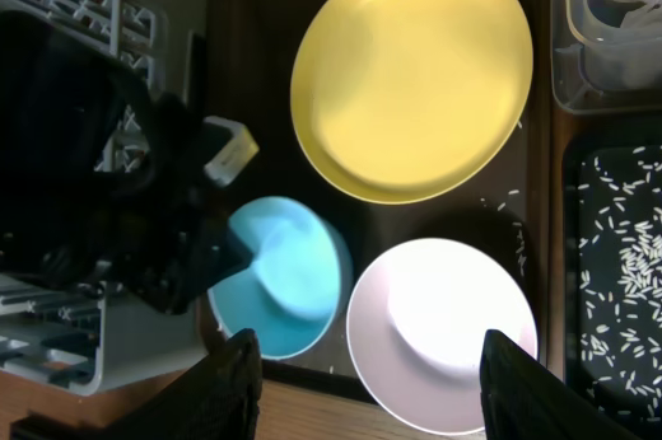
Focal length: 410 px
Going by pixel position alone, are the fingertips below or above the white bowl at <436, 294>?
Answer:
The fingertips appear below the white bowl at <436, 294> in the picture.
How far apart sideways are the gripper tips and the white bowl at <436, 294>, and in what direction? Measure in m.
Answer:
Estimate: 0.050 m to the right.
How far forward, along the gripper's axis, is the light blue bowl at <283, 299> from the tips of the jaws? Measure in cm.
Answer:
22.4 cm or so.
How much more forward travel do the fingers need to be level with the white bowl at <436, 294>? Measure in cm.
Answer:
Around 17.5 cm to go.
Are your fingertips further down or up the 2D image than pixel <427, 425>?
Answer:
In the 2D image, the fingertips appear further up.
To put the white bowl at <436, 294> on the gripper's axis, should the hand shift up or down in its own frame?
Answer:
In the end effector's frame, the vertical direction toward the white bowl at <436, 294> is down.
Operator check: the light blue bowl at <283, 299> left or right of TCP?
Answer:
Left, as far as I can tell.
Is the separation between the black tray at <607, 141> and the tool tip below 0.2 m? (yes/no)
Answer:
No
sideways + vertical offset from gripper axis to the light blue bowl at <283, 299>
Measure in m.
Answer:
Move 0.073 m to the left and 0.146 m down.
